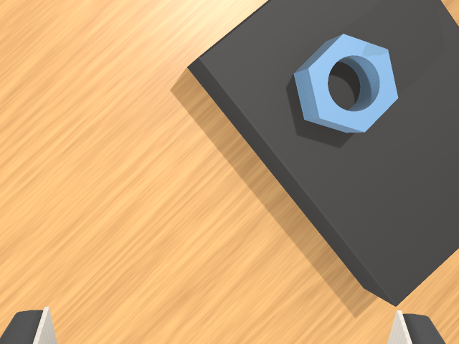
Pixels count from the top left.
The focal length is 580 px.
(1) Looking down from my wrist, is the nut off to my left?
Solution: no
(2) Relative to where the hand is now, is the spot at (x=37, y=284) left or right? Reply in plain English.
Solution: To bring the tool in line with the spot at (x=37, y=284), nudge it left.
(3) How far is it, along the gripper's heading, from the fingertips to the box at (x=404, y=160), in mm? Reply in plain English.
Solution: The gripper's remaining advance to be level with the box is 109 millimetres.
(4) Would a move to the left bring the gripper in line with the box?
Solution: no
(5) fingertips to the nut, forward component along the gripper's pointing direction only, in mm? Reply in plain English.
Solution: Projected onto the approach axis, the distance from the fingertips to the nut comes to 116 millimetres.
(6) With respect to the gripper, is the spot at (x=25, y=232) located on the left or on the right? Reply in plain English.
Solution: The spot at (x=25, y=232) lies to the gripper's left.
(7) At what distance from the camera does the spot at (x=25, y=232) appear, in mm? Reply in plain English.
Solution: From the look of it, the spot at (x=25, y=232) is 240 millimetres from the camera.
